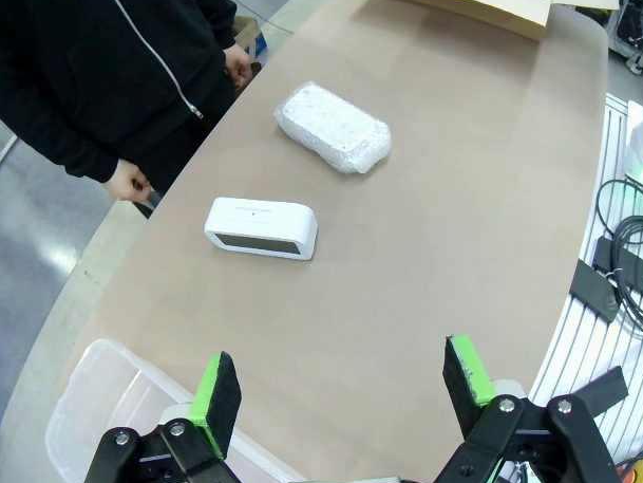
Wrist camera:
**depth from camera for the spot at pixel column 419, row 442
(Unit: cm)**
39.7 centimetres

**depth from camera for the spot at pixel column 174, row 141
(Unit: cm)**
70.2 centimetres

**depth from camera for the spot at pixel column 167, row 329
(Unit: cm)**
49.5 centimetres

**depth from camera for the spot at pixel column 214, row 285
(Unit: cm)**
50.8 centimetres

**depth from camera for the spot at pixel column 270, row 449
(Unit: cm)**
41.8 centimetres

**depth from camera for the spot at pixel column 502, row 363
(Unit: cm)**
41.3 centimetres

